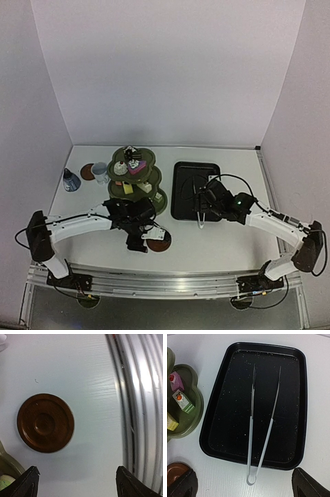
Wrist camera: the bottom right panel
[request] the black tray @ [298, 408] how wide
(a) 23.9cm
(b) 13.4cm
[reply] a
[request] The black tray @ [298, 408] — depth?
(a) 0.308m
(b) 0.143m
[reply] a
